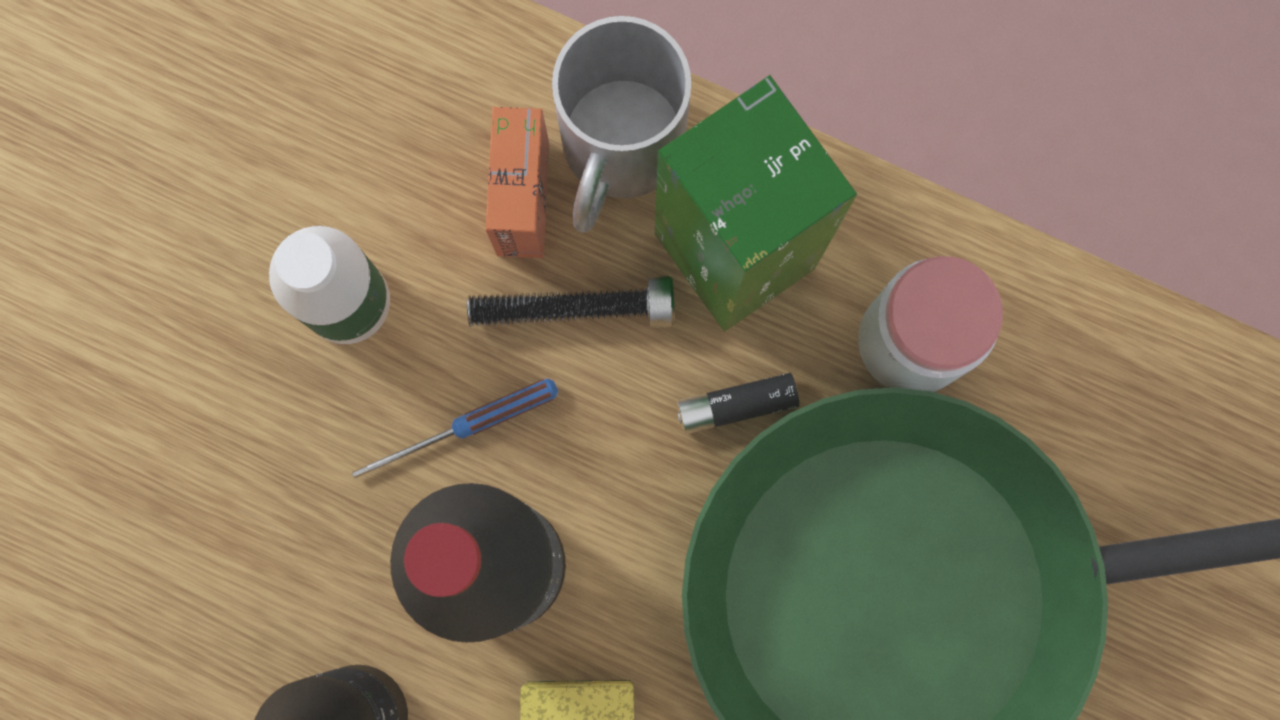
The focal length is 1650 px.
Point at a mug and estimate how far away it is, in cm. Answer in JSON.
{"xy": [618, 105], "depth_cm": 100.7}
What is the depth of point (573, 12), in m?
1.774
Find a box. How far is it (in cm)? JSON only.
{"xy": [748, 202], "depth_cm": 80.0}
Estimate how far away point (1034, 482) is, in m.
0.952
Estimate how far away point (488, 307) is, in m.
0.971
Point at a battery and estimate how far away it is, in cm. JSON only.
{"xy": [738, 403], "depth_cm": 96.6}
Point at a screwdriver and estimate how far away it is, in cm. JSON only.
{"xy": [480, 419], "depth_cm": 97.3}
